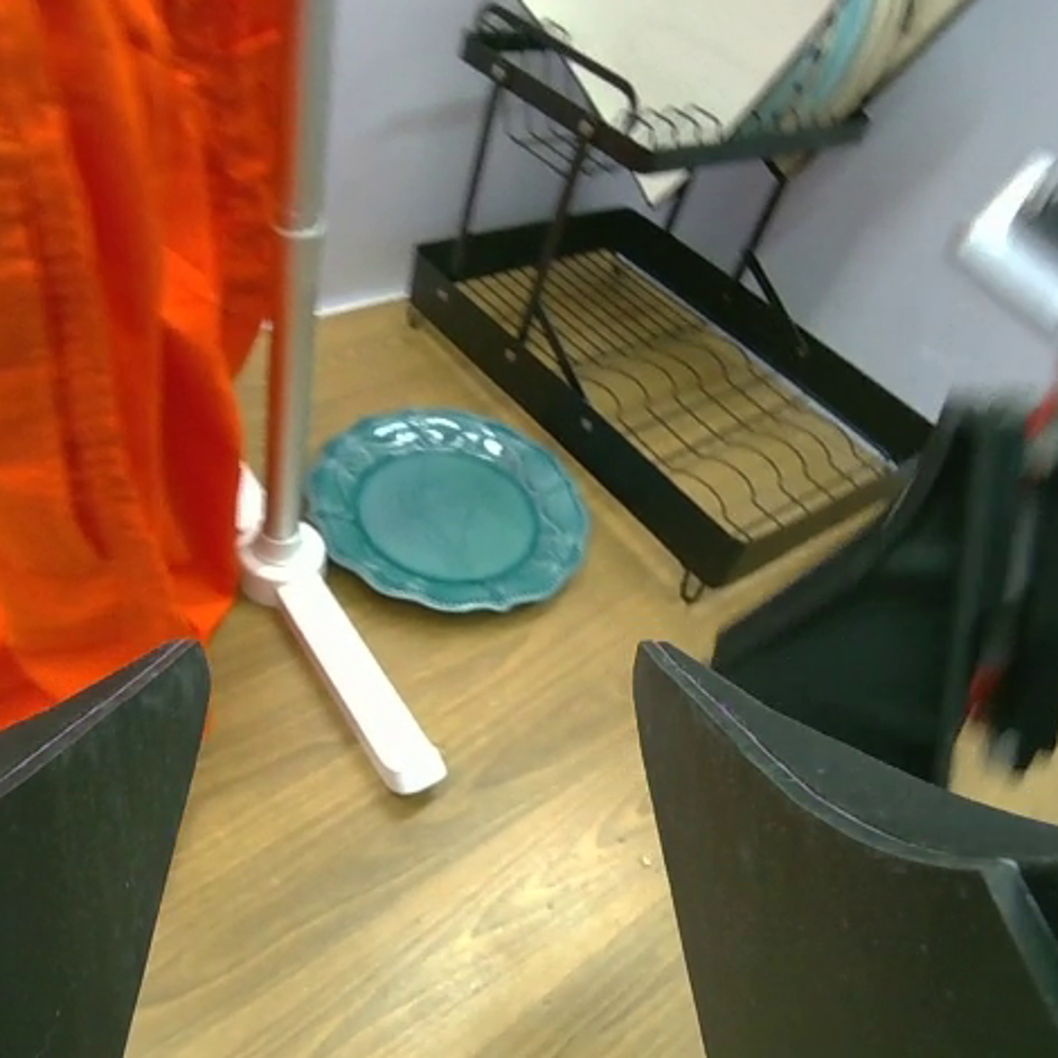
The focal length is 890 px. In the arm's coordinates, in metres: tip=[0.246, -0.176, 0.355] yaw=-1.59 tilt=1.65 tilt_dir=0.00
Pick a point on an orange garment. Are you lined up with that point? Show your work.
Orange garment: at (100, 163)
Where the gripper would land if lowered vertically: below the image
Gap right in the image ~ -0.094 m
Gap up in the image ~ 0.152 m
Image right, in the arm's axes = (cos(yaw), sin(yaw)) = (cos(-1.59), sin(-1.59)) = (-0.019, -1.000)
Image up, in the arm's axes = (-sin(yaw), cos(yaw)) = (1.000, -0.019)
Move = gap right * image right + gap up * image up = -0.094 * (-0.019, -1.000) + 0.152 * (1.000, -0.019) = (0.154, 0.091) m
Goal = tip + move = (0.246, -0.176) + (0.154, 0.091) = (0.400, -0.085) m
Length of the move = sqrt(0.154**2 + 0.091**2) = 0.179 m
Lined up (within 0.02 m)? 0.179 >= 0.02, so no
